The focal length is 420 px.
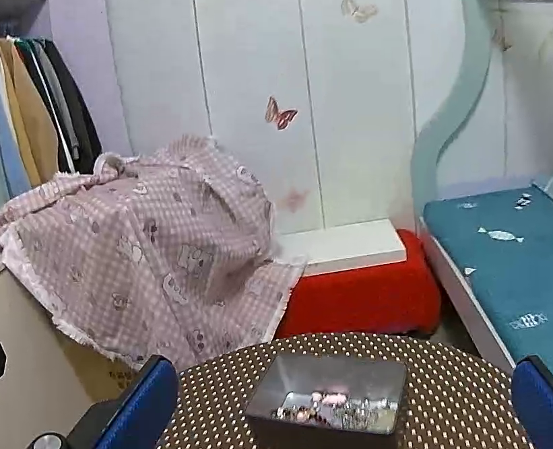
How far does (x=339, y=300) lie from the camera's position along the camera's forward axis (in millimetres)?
1421

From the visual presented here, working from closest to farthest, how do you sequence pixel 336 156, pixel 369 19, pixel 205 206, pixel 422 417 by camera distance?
1. pixel 422 417
2. pixel 205 206
3. pixel 369 19
4. pixel 336 156

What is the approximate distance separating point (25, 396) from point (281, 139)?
4.138 feet

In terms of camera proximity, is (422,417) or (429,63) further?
(429,63)

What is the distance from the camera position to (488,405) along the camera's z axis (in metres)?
0.367

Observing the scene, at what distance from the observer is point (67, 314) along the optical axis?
1.024m

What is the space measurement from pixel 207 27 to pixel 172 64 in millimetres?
196

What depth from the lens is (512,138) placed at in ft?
4.907

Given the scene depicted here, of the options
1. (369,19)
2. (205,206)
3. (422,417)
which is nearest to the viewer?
(422,417)

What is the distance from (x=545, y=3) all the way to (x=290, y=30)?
1058 mm

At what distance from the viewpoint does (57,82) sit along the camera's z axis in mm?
1300

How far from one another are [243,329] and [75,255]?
57.7 cm

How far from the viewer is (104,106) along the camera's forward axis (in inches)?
59.07

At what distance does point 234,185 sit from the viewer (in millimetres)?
1351

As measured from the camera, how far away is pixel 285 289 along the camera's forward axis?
4.616 ft

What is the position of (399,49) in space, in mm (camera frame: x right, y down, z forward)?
(441, -669, 1426)

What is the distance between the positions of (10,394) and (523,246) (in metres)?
1.582

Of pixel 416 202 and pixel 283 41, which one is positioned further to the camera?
pixel 416 202

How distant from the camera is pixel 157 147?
1.621m

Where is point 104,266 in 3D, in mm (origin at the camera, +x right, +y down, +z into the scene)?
(-426, 96, 957)

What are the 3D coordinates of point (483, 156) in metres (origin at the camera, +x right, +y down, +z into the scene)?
(0.838, -0.289, 1.536)

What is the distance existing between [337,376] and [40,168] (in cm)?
116.3

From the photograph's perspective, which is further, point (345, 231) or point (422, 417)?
point (345, 231)
